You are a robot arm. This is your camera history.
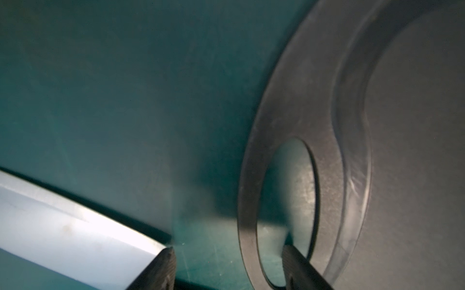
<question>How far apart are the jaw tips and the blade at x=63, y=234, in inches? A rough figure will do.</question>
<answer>~4 in</answer>
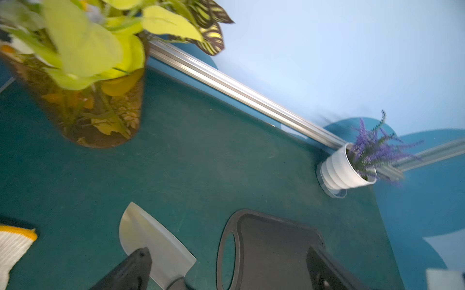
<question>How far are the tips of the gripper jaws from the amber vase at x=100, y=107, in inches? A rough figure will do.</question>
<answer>~11 in</answer>
